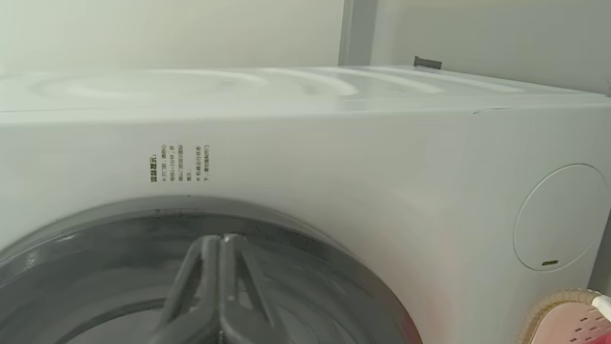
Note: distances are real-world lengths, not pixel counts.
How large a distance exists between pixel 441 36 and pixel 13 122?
685 millimetres

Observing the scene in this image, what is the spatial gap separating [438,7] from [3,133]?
2.323ft

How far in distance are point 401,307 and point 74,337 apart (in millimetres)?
293

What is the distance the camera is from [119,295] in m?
0.37

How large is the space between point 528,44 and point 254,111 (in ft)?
1.39

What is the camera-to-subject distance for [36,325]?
354 millimetres

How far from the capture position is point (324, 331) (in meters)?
0.42

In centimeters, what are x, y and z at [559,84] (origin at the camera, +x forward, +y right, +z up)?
(60.7, 28.8, 9.7)

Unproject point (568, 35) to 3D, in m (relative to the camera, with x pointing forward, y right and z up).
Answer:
(0.599, 0.291, 0.150)

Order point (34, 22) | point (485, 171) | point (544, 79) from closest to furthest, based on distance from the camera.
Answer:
point (485, 171) → point (544, 79) → point (34, 22)

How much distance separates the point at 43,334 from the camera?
14.26 inches

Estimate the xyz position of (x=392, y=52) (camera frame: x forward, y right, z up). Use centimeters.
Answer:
(99.4, 16.4, 22.6)

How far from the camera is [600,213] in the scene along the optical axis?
1.647 ft

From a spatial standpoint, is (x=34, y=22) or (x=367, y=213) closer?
(x=367, y=213)

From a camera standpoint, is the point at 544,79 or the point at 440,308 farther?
the point at 544,79

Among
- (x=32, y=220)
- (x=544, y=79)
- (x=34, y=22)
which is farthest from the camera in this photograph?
(x=34, y=22)

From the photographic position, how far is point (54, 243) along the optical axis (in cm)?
33.2

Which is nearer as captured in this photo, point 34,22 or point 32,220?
point 32,220

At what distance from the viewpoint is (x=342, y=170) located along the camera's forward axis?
41.3 cm

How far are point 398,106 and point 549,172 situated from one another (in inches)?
6.20

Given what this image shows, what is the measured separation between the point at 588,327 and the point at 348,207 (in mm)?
231

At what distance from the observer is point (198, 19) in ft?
3.00

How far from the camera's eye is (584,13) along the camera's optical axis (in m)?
0.58
